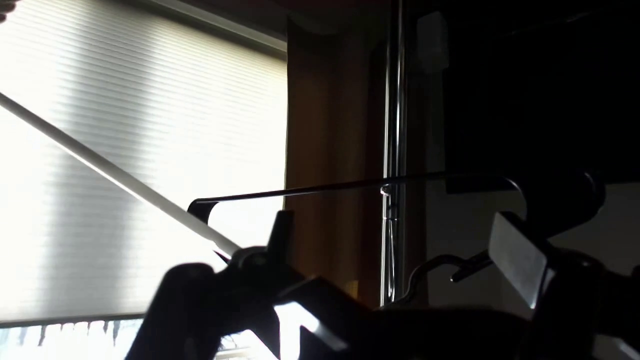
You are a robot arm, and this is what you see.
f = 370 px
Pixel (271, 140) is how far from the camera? Roughly 47.5 inches.
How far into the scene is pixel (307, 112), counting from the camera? Roughly 48.2 inches.
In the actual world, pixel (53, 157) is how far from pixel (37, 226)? Roughly 6.5 inches.
